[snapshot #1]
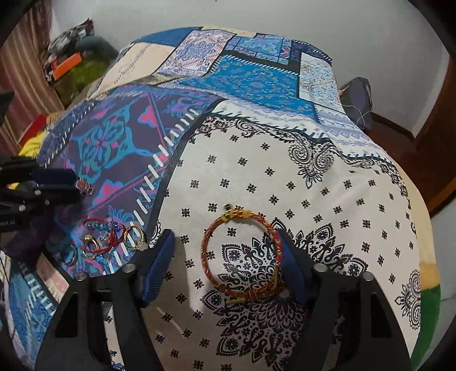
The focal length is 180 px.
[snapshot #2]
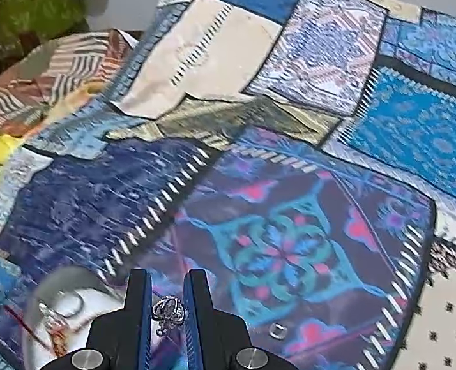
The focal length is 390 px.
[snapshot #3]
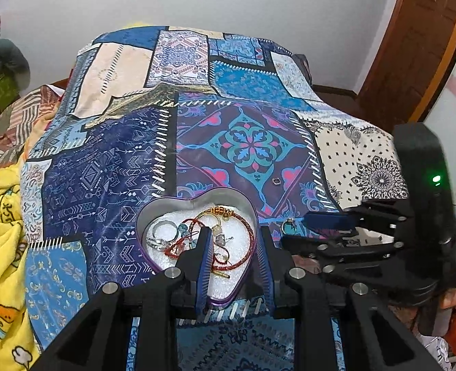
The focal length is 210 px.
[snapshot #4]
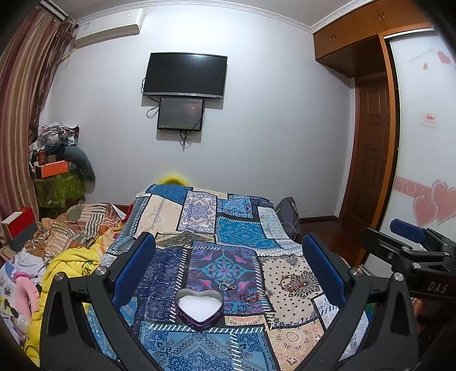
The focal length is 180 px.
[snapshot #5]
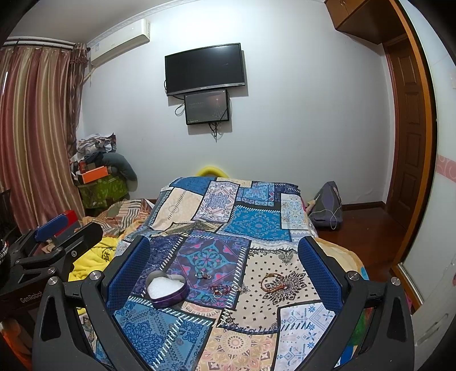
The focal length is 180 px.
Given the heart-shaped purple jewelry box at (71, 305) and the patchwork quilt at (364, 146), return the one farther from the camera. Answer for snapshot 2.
The patchwork quilt.
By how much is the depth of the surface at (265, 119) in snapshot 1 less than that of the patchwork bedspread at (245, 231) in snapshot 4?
61.7 cm.
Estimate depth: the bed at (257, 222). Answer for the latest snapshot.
About 73.6 cm.
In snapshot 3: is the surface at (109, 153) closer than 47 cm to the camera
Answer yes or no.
Yes.
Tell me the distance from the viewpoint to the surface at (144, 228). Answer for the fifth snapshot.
About 68.8 cm.
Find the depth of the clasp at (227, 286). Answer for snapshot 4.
About 37.3 cm.
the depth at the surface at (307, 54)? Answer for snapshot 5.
About 115.1 cm.
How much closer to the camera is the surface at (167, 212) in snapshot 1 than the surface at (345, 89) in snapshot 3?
167.2 cm.
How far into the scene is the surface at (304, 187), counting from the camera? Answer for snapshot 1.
About 12.9 cm.
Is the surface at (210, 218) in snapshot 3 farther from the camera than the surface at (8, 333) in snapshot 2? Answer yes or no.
No.
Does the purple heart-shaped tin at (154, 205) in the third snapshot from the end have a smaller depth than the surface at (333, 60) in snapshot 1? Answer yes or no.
Yes.
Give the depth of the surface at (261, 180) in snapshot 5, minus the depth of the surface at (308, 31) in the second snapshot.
101.7 cm.
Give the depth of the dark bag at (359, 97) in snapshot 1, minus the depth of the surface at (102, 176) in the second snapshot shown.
45.8 cm.
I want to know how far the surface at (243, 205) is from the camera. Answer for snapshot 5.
About 84.5 cm.
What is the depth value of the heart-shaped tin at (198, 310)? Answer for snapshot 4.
About 26.4 cm.
